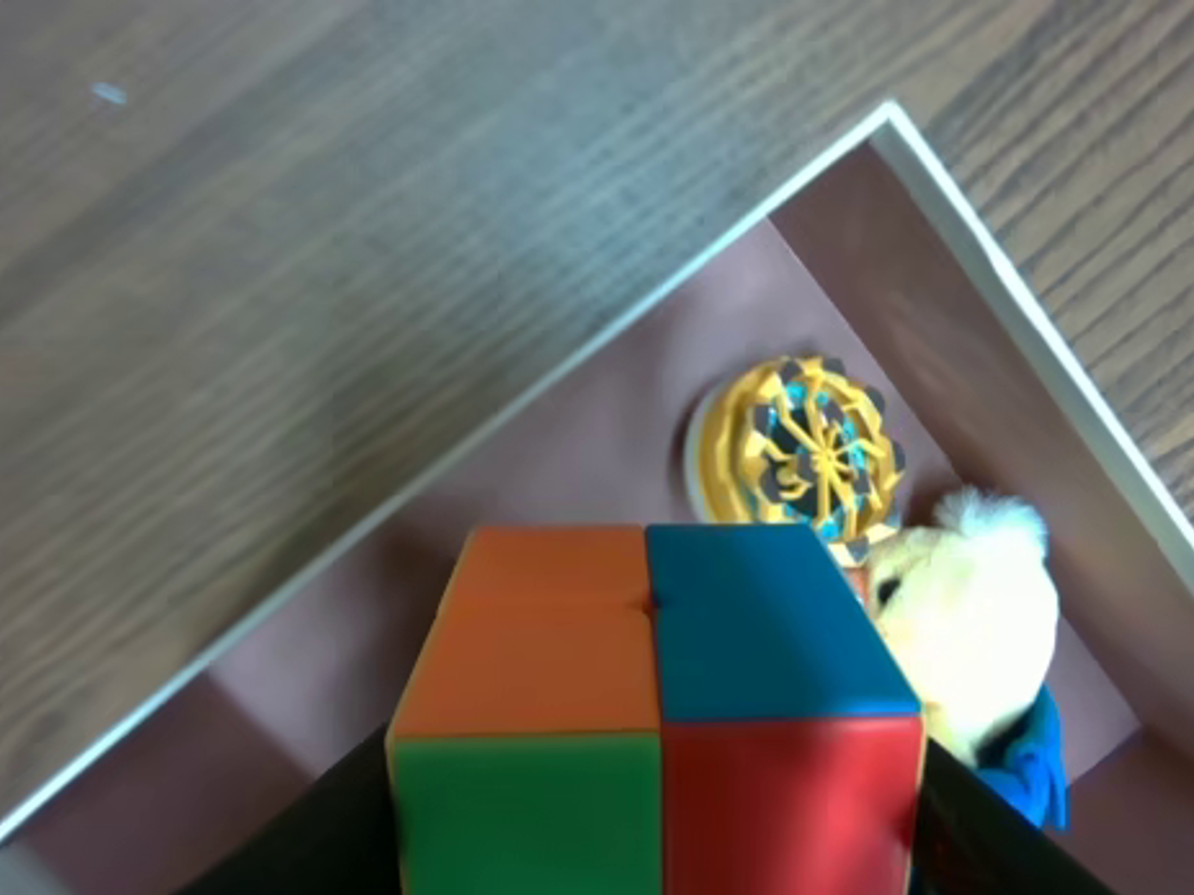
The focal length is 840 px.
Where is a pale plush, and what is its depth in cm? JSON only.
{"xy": [958, 584], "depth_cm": 19.0}
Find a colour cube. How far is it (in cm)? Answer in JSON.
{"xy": [658, 738], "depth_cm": 7.6}
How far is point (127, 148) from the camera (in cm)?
20.2
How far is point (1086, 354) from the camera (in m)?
0.230
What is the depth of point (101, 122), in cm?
20.1
